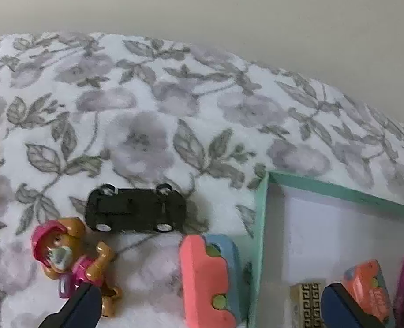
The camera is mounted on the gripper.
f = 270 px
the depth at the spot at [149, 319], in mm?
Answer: The spot at [149, 319] sits about 164 mm away.
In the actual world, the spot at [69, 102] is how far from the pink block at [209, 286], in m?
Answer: About 0.238 m.
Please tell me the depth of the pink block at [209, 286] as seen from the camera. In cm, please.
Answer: About 16.7 cm from the camera.
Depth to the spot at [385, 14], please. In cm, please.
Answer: I'd say 25.9 cm.
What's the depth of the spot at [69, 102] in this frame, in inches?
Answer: The camera is 10.7 in from the spot at [69, 102].
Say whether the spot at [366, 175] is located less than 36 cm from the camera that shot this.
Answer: yes
